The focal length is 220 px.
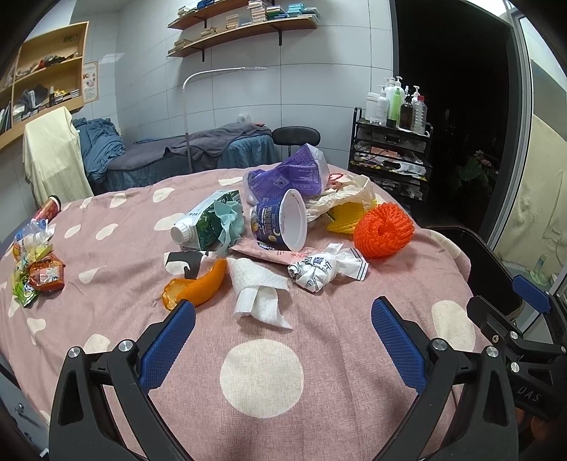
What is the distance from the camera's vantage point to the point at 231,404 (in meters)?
0.127

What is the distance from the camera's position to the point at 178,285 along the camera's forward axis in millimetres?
212

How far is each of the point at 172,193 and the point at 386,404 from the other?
0.590m

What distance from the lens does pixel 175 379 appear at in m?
0.141

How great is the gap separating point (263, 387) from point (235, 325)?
0.222 ft

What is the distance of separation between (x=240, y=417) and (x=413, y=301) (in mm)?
184

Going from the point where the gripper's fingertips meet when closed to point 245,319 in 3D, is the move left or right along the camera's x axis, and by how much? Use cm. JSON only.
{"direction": "left", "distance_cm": 3.7}

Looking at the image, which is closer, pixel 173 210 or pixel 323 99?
pixel 173 210

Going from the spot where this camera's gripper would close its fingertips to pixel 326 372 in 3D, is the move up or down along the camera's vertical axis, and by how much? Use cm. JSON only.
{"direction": "down", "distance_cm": 6.9}

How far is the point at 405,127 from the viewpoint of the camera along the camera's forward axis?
0.770 m

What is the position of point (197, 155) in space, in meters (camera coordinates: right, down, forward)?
(-0.406, -0.385, 0.911)

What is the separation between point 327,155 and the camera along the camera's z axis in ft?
4.554

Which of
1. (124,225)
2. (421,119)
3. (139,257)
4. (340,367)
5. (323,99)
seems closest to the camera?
(340,367)

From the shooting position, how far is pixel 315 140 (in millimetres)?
1254

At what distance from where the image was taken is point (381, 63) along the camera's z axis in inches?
35.57

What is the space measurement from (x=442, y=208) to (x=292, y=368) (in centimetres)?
272.0

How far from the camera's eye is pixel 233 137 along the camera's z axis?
101.9 centimetres

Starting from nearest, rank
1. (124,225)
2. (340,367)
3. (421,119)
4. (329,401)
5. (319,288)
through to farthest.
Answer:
(329,401), (340,367), (319,288), (124,225), (421,119)

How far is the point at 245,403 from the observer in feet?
0.418

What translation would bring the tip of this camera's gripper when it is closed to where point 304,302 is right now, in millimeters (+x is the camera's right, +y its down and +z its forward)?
(19, 27, 72)

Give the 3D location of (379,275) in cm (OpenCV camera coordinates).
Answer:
(10.9, 4.3, 23.2)

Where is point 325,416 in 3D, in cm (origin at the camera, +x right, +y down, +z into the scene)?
(2.9, 12.6, 11.3)

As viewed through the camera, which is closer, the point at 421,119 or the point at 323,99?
the point at 421,119

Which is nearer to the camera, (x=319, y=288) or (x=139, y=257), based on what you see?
(x=319, y=288)

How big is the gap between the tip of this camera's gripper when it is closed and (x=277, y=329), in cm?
7.1

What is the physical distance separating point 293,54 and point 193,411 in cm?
164.7

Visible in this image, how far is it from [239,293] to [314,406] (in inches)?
4.74
